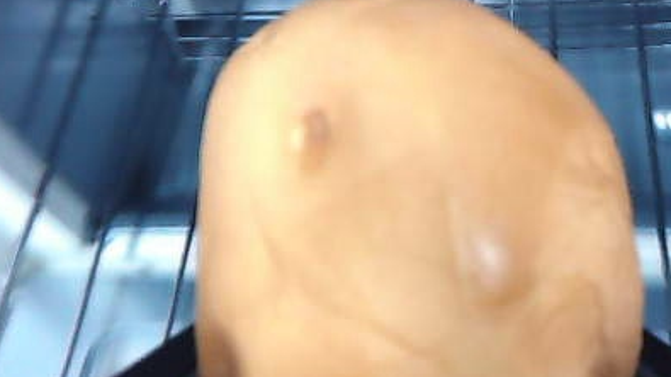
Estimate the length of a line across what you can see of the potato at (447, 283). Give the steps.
Physical size ≈ 5.3 cm
Edge pixels: (197, 283), (642, 283)
Apparent size = 642 - 197 = 445 px
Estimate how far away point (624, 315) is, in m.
0.09
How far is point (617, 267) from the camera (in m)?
0.09
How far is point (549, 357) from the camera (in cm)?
8.3
